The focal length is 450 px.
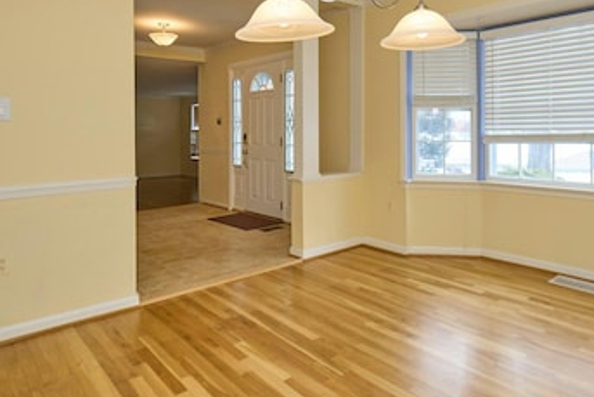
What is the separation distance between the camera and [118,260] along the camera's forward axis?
136 inches

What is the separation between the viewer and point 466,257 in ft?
13.7

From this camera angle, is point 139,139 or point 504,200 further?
point 139,139

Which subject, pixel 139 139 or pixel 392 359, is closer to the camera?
pixel 392 359

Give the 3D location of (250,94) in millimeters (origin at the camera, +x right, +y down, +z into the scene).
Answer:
(-660, -1575, 6677)

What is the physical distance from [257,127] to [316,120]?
2.39 metres

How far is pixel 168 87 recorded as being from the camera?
11.2 metres

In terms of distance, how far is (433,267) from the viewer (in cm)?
395

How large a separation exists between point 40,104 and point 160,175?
10140 mm

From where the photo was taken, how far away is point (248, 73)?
264 inches

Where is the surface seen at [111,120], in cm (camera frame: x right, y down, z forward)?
(-126, -56, 328)

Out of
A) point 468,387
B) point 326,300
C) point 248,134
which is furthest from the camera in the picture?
point 248,134

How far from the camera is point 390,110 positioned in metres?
4.27

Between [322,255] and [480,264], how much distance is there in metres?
1.49

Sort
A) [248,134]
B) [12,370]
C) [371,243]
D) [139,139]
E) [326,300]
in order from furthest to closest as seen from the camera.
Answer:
[139,139]
[248,134]
[371,243]
[326,300]
[12,370]

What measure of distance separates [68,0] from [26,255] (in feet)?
5.38

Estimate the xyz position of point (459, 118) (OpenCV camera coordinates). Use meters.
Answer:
(1.60, -0.78, 4.12)

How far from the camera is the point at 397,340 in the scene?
2.72 m

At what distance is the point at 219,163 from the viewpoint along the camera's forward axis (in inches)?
298

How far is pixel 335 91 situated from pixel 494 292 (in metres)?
2.77

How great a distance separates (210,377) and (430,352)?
46.4 inches

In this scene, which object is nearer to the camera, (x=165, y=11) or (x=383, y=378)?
(x=383, y=378)

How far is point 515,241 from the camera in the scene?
12.8 feet
